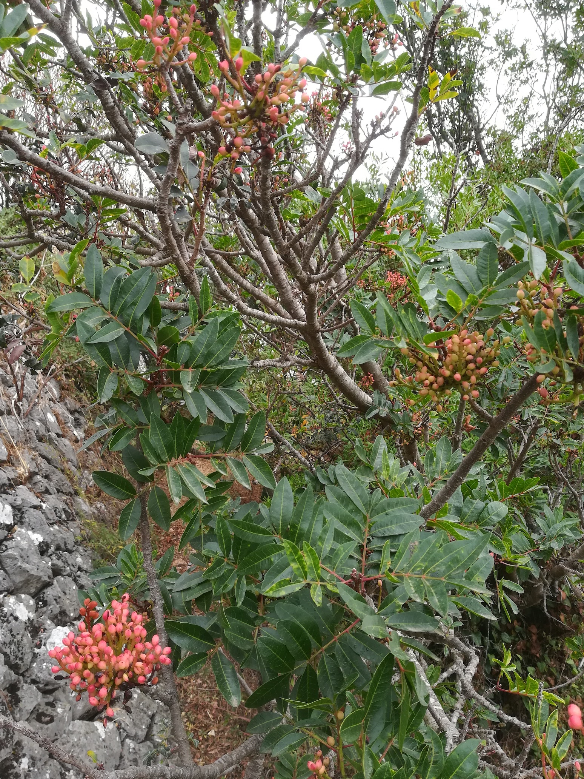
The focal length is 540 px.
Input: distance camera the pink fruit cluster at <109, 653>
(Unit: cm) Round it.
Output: Maybe 41 cm.
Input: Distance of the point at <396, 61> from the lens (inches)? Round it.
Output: 19 in from the camera.
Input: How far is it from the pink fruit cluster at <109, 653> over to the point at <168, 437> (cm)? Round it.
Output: Somewhere around 17 cm.
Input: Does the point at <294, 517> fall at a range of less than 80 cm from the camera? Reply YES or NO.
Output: YES
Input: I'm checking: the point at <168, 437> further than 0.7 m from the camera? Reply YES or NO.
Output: NO
